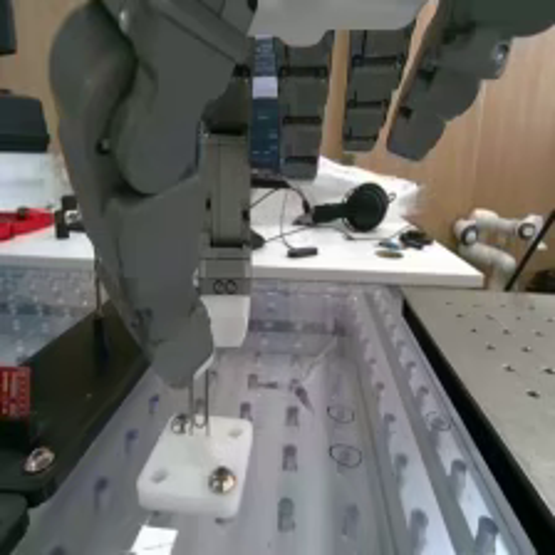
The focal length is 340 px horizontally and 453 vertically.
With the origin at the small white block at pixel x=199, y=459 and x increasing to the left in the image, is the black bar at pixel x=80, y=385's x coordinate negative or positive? positive
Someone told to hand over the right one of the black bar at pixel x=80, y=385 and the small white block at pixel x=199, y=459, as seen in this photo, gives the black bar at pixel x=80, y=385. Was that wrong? yes
